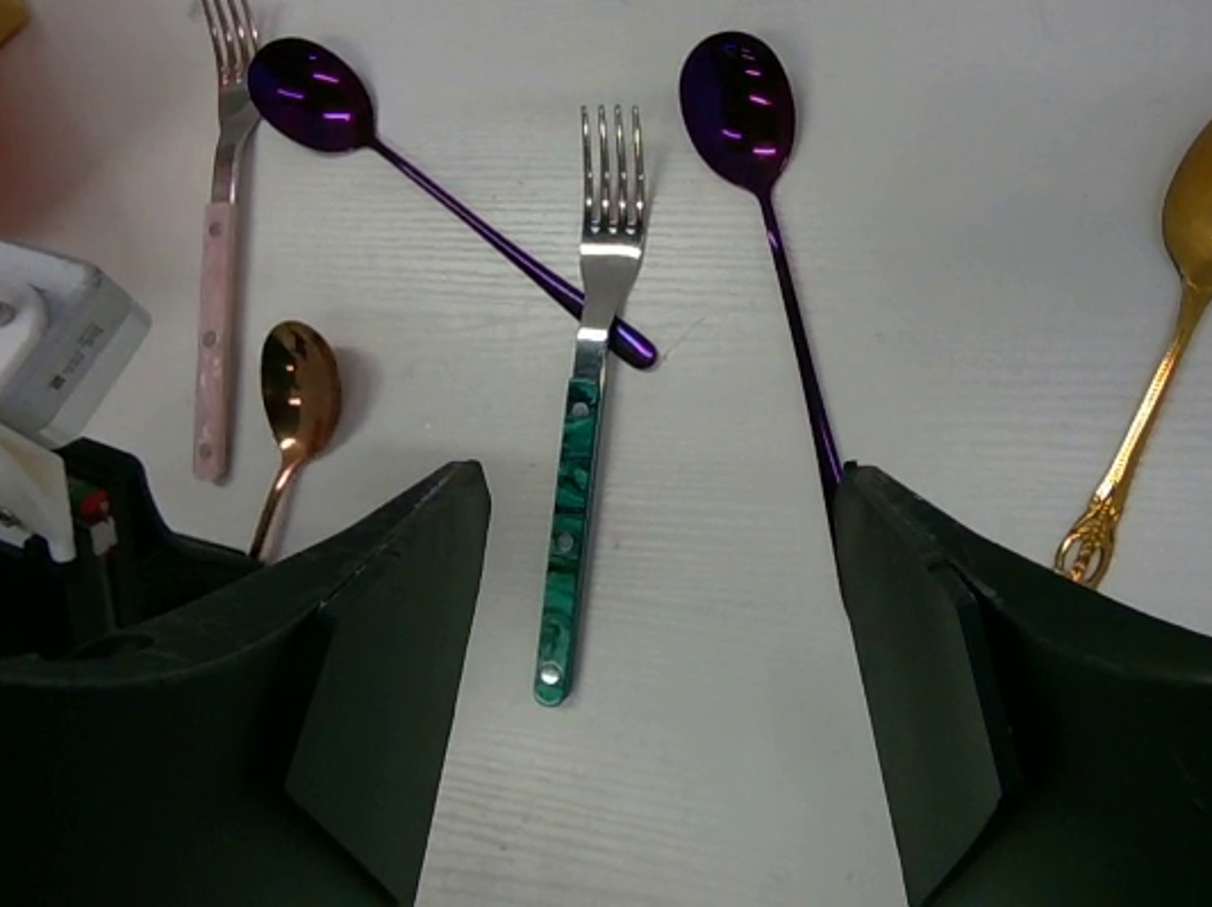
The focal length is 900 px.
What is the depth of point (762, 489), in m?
0.309
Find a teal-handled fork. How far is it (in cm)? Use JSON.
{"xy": [615, 207], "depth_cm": 33.4}
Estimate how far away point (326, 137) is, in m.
0.362
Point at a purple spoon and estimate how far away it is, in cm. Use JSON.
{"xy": [308, 94], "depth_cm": 35.5}
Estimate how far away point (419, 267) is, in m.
0.354
